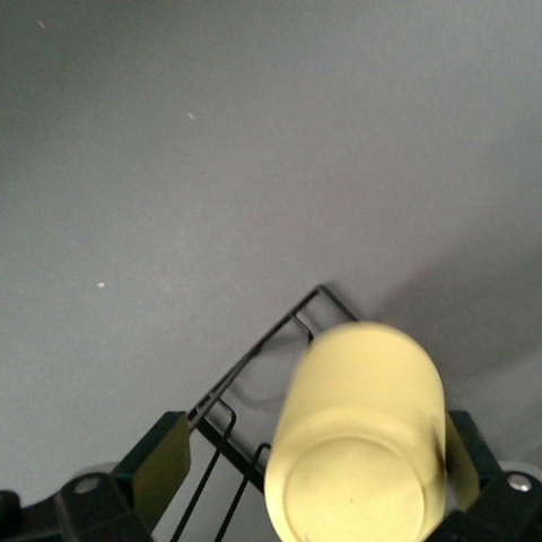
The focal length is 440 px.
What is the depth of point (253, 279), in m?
0.288
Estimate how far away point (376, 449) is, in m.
0.132
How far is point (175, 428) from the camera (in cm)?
14.0
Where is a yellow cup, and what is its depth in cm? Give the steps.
Location: (355, 469)
Endpoints: (277, 432), (444, 432)
Span in pixels = 444 - 277 = 167 px
Physical span ≈ 5.6 cm
Depth = focal length × physical span / span in pixels = 440 × 5.6 / 167 = 14.8 cm
